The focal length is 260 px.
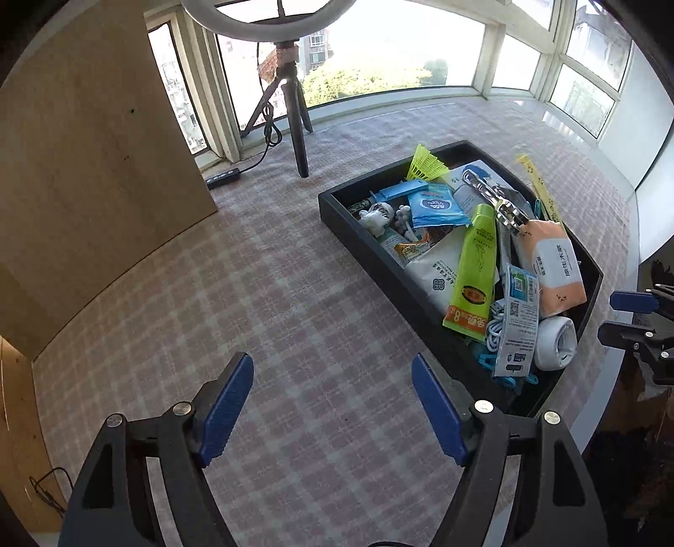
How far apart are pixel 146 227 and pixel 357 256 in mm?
310

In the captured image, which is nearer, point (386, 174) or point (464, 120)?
point (386, 174)

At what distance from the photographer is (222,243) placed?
34.0 centimetres

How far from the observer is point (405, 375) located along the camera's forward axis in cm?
24.9

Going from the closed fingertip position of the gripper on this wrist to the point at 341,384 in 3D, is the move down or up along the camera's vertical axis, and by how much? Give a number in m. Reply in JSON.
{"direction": "down", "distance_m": 0.068}

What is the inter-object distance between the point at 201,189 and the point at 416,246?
30.4 cm

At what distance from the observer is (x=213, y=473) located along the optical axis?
0.200 m

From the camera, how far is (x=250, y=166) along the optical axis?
0.416 metres

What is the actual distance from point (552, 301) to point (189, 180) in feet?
1.566

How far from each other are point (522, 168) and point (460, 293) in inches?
16.14

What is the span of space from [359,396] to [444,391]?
17.9cm

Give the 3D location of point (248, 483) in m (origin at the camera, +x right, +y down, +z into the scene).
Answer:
(-0.090, 0.208, 0.197)

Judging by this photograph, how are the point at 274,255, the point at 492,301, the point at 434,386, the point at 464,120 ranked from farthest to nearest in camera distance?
the point at 464,120, the point at 274,255, the point at 492,301, the point at 434,386

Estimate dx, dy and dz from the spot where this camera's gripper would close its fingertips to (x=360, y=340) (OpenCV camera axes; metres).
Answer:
(0.027, 0.027, 0.138)

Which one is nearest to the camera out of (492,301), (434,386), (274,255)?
(434,386)

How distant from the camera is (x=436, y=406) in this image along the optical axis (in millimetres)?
82

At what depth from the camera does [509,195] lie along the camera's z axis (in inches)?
10.46

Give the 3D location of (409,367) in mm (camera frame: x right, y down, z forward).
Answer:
(77, 89, 252)

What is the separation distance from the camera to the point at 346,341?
0.881 feet

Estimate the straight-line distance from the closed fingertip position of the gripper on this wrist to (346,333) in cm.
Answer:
14.4

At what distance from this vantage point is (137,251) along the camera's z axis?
0.320 meters

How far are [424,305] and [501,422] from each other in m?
0.179

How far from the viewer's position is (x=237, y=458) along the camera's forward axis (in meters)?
0.210

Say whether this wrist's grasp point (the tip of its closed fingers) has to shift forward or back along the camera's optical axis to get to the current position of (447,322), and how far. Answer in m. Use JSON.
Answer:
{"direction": "forward", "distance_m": 0.089}

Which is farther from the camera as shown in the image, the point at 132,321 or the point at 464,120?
the point at 464,120

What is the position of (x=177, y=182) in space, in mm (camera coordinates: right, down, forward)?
(-217, -138, 289)
